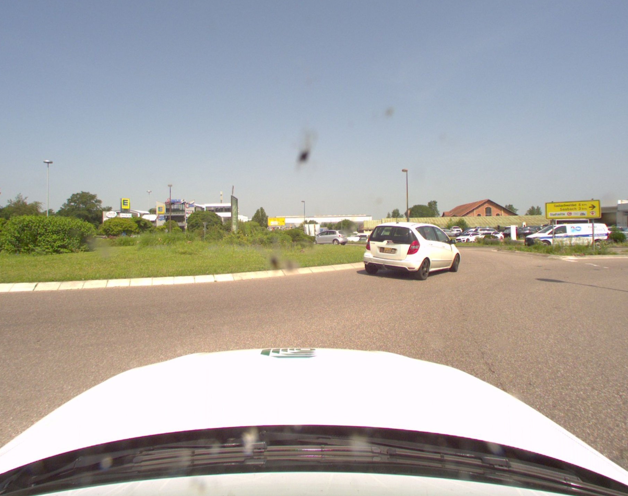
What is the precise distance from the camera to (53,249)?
45.4 feet

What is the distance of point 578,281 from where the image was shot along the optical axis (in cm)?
1008

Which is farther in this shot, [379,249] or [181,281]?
[379,249]

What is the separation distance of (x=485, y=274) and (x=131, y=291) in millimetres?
9904

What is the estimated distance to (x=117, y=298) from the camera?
6445mm

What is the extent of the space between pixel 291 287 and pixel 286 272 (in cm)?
200

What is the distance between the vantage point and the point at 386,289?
800cm

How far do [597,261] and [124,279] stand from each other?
19.3m

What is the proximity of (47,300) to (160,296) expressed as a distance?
2.13 metres

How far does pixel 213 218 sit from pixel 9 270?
155 ft

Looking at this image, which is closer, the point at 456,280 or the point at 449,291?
the point at 449,291

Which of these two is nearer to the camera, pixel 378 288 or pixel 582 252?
pixel 378 288

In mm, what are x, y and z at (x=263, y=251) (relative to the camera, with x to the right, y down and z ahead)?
(-2296, 109, 14739)

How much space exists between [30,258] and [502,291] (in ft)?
50.4

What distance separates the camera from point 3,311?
5.38m

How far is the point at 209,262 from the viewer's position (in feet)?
35.2

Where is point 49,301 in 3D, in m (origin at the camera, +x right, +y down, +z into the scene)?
(-5.09, 1.02, 6.09)

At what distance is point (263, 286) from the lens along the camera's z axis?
7.85m

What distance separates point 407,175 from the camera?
37.4 metres

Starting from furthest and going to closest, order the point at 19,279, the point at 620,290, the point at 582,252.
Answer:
the point at 582,252 > the point at 620,290 > the point at 19,279

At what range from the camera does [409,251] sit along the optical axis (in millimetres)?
9028

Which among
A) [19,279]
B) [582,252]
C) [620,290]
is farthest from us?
[582,252]

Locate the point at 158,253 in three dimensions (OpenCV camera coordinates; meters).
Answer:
(-6.30, 0.21, 12.98)
